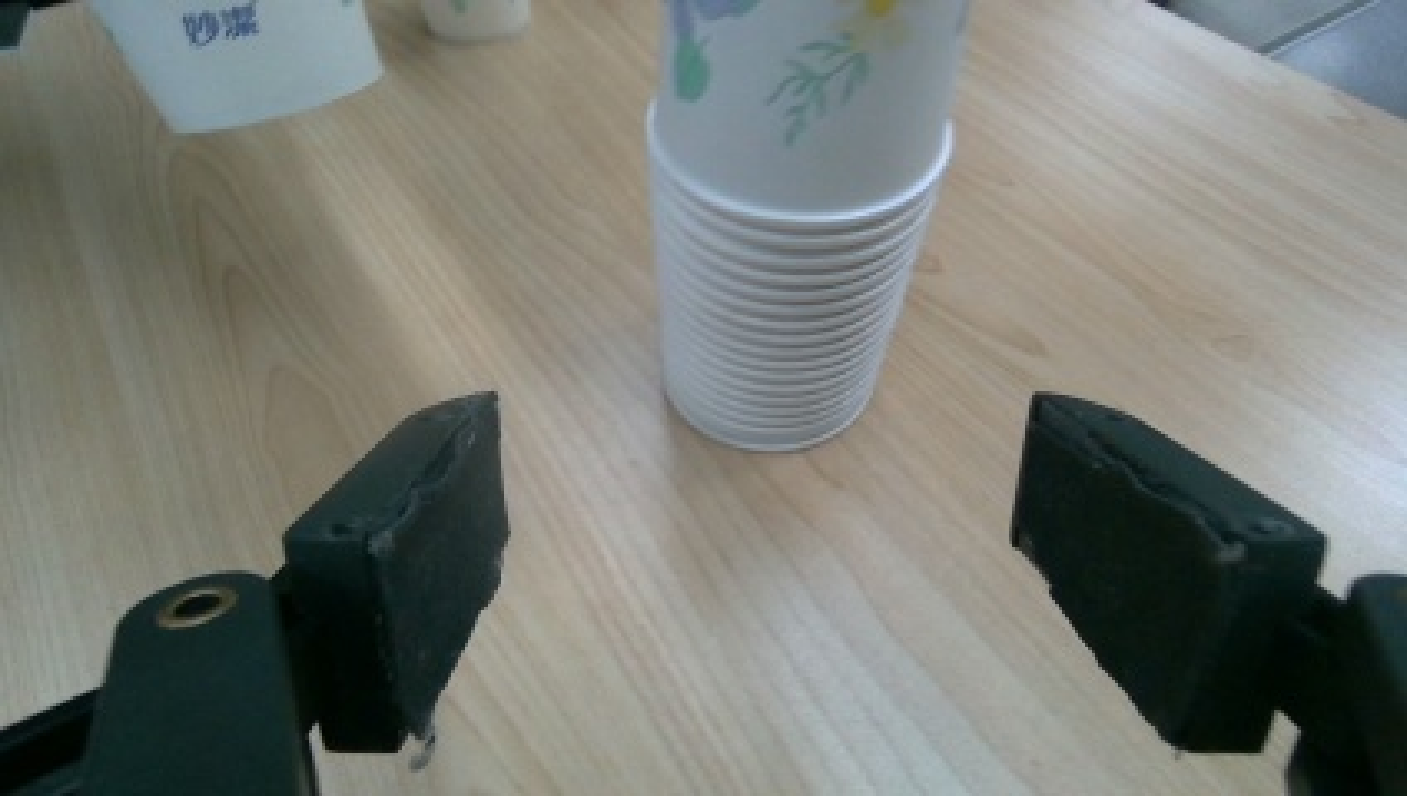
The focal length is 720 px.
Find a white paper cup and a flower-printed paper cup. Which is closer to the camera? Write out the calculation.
White paper cup: pixel (240, 61), depth ≈ 16.9 cm
Flower-printed paper cup: pixel (804, 101), depth ≈ 13.5 cm
Comparison: 13.5 < 16.9
Closer: flower-printed paper cup
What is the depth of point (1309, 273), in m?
0.276
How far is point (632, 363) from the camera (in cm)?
25.0
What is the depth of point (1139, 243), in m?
0.286
